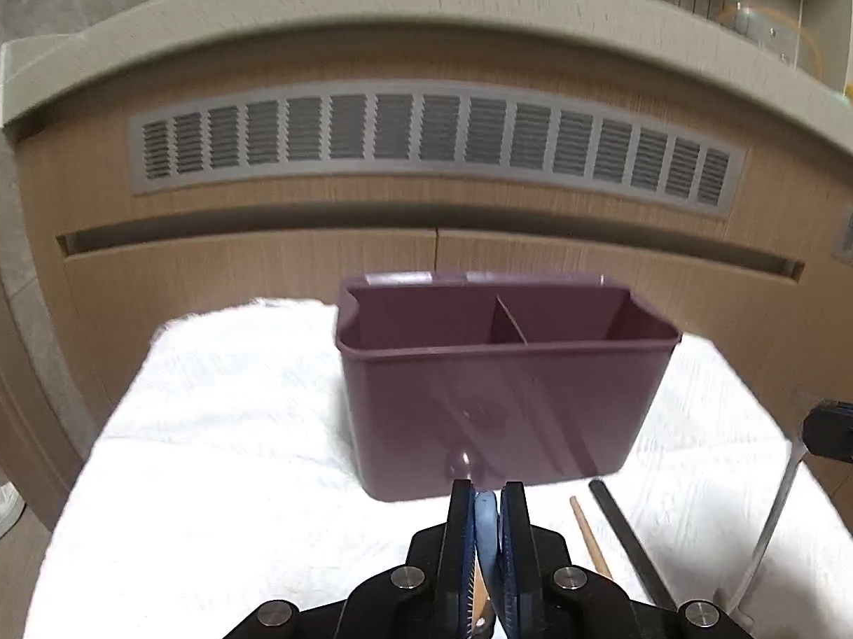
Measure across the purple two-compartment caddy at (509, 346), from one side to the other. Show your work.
Physical size ~ 13.0 cm
Edge pixels: (502, 274), (522, 481)
Size in the image = sqrt((522 - 502)**2 + (481 - 274)**2) = 208 px
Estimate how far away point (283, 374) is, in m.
0.33
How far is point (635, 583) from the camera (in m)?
0.22
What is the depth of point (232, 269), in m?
0.36
